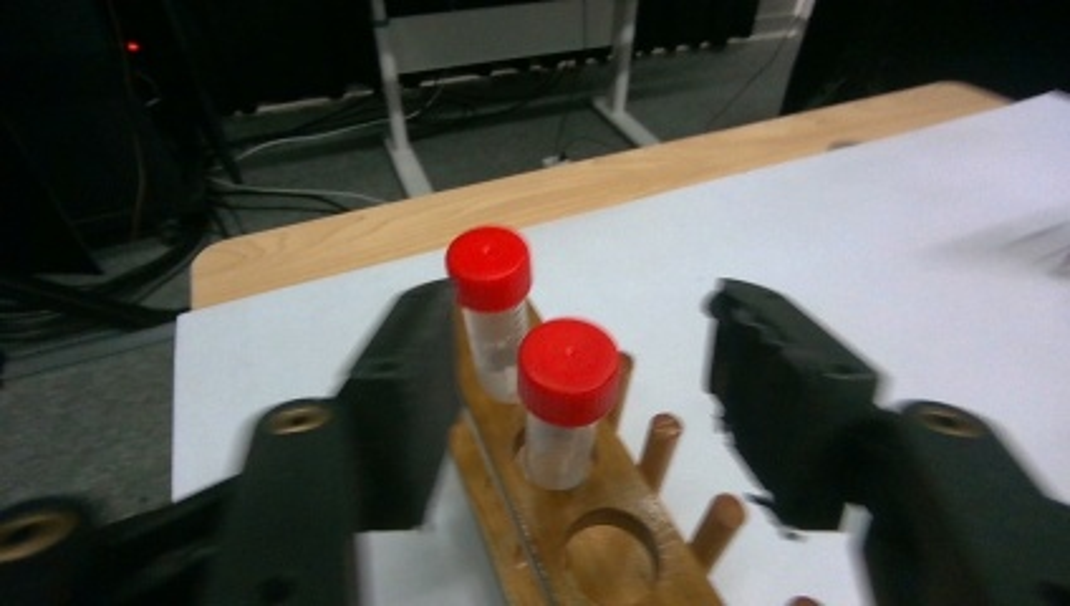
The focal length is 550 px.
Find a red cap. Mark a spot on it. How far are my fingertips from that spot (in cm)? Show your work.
Where the fingertips would meet: pixel (581, 340), depth ≈ 11.4 cm
Red cap: pixel (569, 359), depth ≈ 11.0 cm
Forward = object depth - fingertip depth = 11.0 - 11.4 = -0.4 cm
Right of the fingertips ≈ -0.3 cm
Down from the fingertips ≈ 0.4 cm
Distance = sqrt(forward^2 + right^2 + down^2) = sqrt((-0.4)^2 + (-0.3)^2 + 0.4^2) = 0.6 cm
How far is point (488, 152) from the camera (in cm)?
171.1
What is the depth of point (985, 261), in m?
0.35
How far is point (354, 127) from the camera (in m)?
1.80
